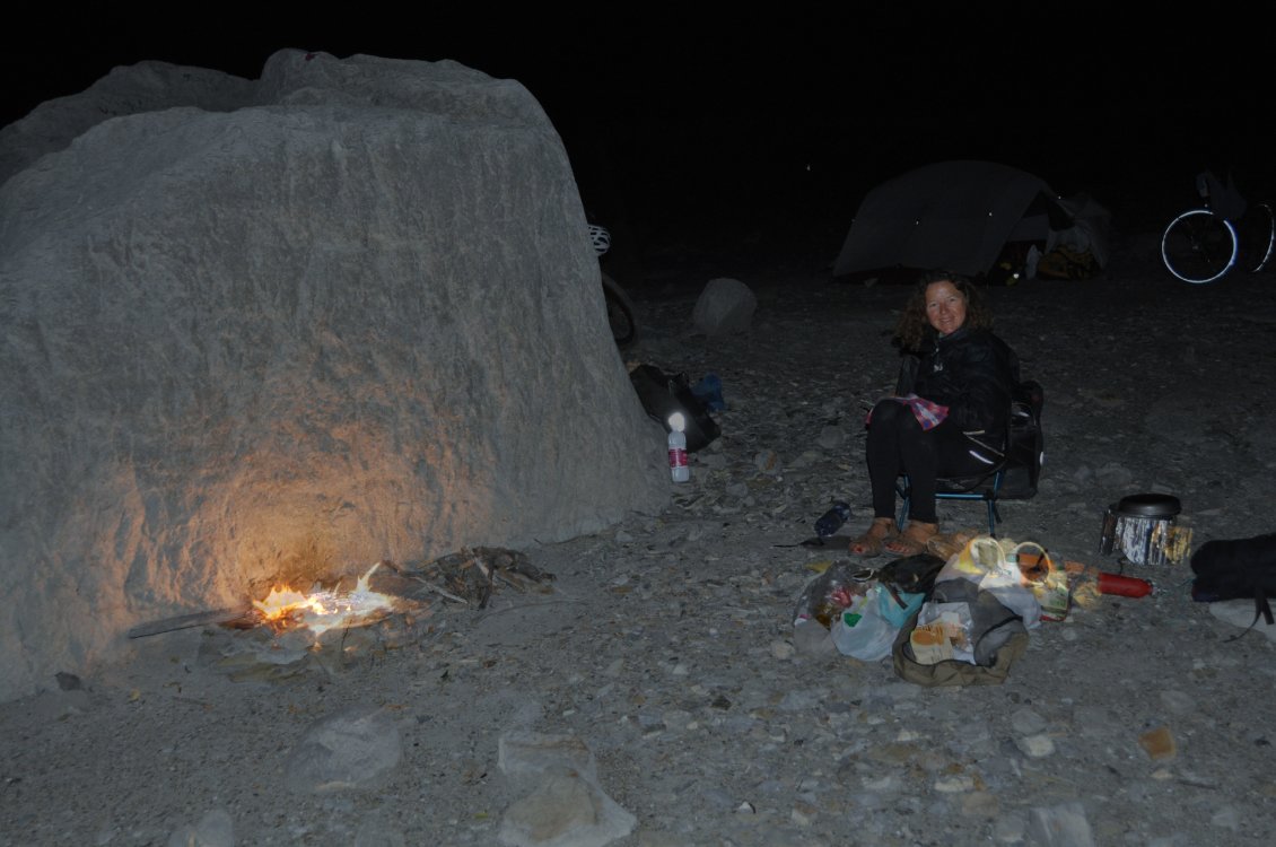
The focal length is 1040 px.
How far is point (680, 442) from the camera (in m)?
5.293
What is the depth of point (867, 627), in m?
3.619
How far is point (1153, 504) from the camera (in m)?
4.102
